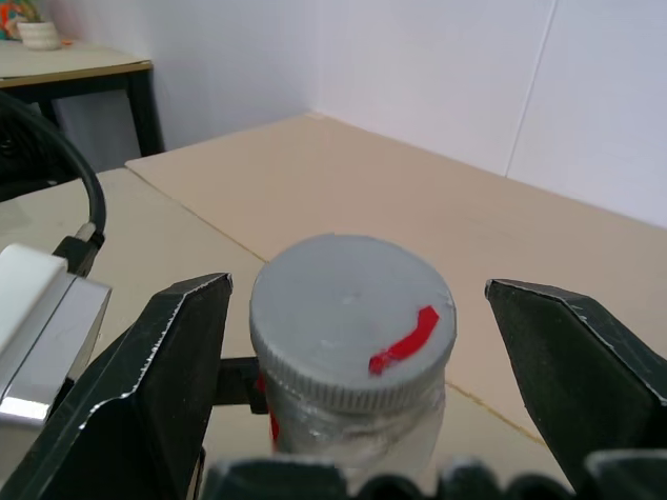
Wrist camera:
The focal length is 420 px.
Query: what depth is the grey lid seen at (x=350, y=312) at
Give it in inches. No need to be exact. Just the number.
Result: 3
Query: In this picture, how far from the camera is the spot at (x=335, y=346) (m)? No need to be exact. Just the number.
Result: 0.07
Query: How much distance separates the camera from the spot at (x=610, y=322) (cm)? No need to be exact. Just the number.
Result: 7
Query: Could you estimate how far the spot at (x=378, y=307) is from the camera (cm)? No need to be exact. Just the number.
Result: 8
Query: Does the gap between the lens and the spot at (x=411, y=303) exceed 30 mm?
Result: yes
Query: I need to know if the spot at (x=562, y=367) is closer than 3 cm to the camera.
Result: no
